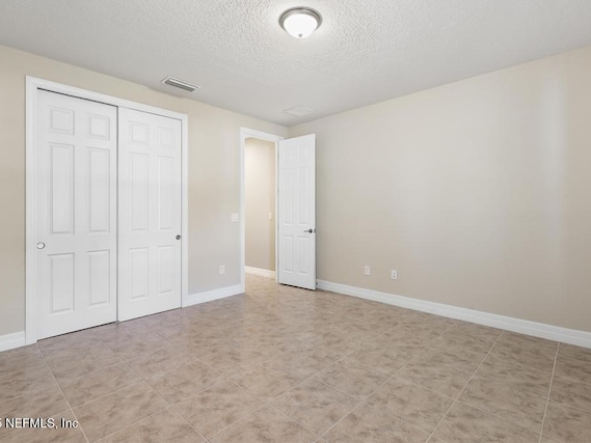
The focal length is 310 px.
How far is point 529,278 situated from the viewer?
311 cm

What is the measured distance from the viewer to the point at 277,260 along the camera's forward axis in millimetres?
5323

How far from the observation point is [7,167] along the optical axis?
276cm

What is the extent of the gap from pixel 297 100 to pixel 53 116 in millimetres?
2726

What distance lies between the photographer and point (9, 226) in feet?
9.08

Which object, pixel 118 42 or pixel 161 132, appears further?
pixel 161 132

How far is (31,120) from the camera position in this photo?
112 inches

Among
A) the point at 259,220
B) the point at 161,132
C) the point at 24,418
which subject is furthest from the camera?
the point at 259,220

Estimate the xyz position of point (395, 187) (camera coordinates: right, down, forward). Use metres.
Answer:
(1.34, -0.46, 4.12)

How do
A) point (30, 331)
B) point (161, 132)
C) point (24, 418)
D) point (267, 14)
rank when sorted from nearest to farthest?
point (24, 418), point (267, 14), point (30, 331), point (161, 132)

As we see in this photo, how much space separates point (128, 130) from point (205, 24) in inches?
66.5

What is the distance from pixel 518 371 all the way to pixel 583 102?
2492 mm

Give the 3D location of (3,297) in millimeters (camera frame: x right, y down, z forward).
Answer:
(-2630, 683, 2738)

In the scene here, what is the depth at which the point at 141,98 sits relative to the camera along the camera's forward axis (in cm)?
362

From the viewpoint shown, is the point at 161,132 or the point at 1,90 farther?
the point at 161,132

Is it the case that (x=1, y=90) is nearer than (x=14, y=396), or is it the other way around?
(x=14, y=396)

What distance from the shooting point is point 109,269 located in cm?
340

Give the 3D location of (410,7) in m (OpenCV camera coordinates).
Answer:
(0.85, -1.59, 2.27)

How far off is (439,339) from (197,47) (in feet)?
11.8

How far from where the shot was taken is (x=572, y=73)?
288cm

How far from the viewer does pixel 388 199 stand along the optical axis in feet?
13.7

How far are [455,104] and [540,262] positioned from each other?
1.94m

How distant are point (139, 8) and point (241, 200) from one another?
2756mm
